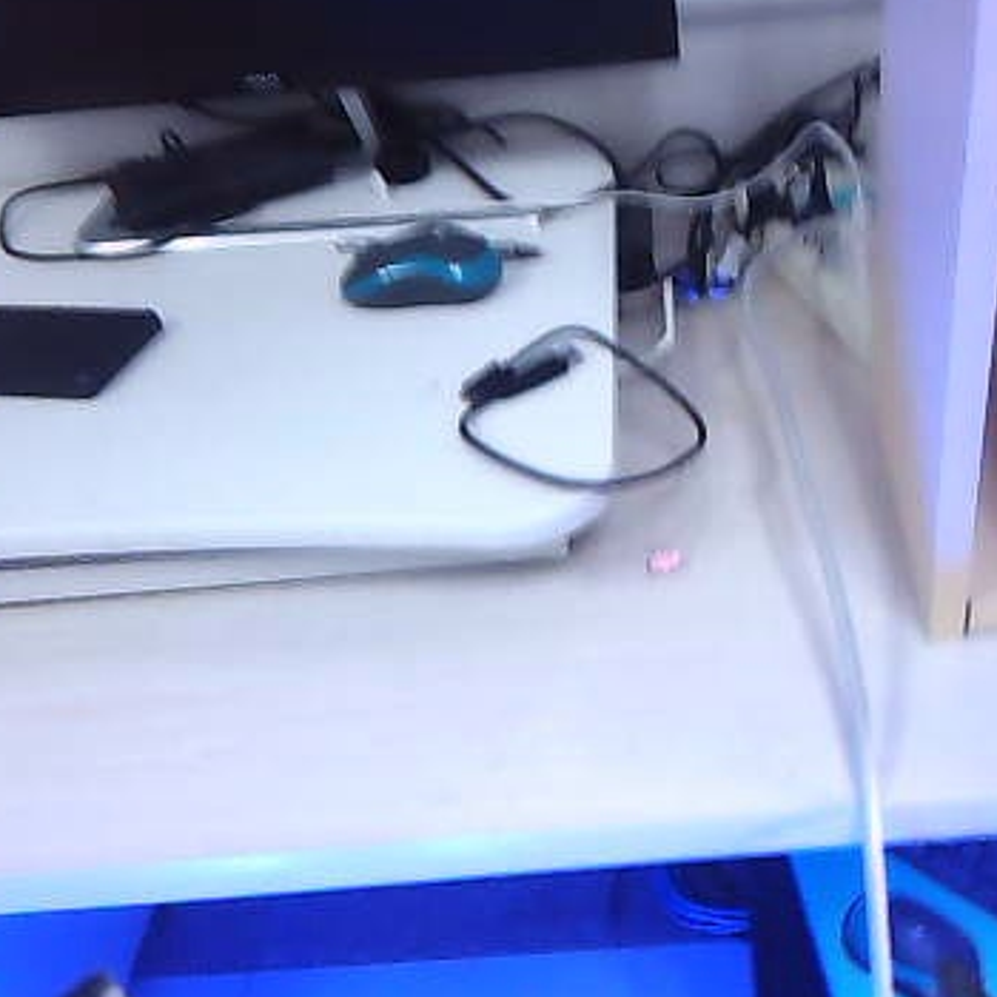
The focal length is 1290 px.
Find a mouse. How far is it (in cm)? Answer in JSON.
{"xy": [420, 269], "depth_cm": 75.0}
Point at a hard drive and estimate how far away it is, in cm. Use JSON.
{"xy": [32, 348], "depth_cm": 74.6}
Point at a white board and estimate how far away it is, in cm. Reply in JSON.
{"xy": [249, 468], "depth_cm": 63.5}
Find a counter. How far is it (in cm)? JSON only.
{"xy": [448, 742], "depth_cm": 55.2}
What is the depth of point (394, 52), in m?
0.83
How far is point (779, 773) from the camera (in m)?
0.53
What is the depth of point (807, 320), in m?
0.82
